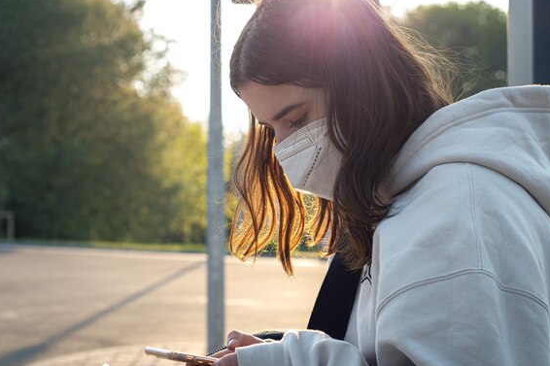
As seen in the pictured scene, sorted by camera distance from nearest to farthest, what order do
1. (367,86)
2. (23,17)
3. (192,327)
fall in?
(367,86)
(192,327)
(23,17)

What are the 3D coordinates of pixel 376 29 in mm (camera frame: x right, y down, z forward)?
(200, -302, 1697)

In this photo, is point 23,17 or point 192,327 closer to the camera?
point 192,327

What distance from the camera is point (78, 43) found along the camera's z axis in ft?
98.1

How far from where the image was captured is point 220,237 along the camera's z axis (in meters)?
5.81

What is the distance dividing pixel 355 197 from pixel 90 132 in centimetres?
3000

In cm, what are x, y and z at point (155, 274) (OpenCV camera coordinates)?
(-184, 141, 1331)

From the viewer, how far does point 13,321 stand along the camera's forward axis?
8.88 metres

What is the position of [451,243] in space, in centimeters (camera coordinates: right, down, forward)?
(26, 9, 129)

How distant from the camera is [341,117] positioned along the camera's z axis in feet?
5.27

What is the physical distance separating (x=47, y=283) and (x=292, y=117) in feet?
35.5

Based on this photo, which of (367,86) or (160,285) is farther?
(160,285)

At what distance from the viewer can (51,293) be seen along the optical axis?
11.0 m

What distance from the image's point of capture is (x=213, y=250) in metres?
6.09

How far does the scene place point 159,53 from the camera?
31182 mm

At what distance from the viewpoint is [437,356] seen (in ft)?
4.13

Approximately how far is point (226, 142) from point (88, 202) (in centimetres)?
2270

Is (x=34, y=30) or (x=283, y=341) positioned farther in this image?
(x=34, y=30)

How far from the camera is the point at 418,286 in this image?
4.22 feet

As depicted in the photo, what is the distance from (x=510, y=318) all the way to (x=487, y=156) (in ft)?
0.88

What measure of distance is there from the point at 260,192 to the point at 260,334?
380mm

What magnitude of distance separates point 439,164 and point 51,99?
2947 cm

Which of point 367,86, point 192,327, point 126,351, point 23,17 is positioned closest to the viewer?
point 367,86
